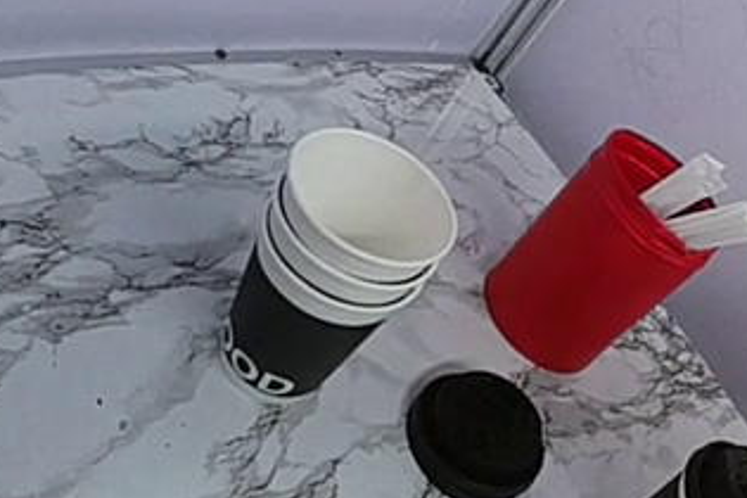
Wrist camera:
Operator: Could you estimate how far the black lid at <470, 428> is from the camera?
Robot: 47.6 cm
Operator: The black lid at <470, 428> — how wide is it in reality?
Robot: 8.6 cm
